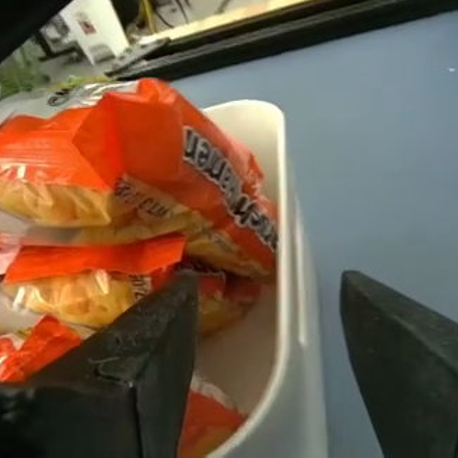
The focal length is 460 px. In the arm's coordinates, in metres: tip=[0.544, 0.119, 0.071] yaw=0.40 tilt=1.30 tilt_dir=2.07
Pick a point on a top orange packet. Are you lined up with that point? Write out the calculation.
Top orange packet: pixel (100, 165)
Spot straight below the gripper: (330, 429)
Gap right in the image ≈ -0.027 m
Gap up in the image ≈ 0.010 m
Image right, in the arm's axes = (cos(yaw), sin(yaw)) = (cos(0.40), sin(0.40)) = (0.921, 0.389)
Image up, in the arm's axes = (-sin(yaw), cos(yaw)) = (-0.389, 0.921)
Move = gap right · image right + gap up · image up = -0.027 · (0.921, 0.389) + 0.010 · (-0.389, 0.921) = (-0.029, -0.001) m
New position = tip + move = (0.544, 0.119) + (-0.029, -0.001) = (0.515, 0.118) m
Distance to move = √((-0.029)² + (-0.001)²) = 0.029 m
Lined up (within 0.02 m)? 0.029 ≥ 0.02, so no
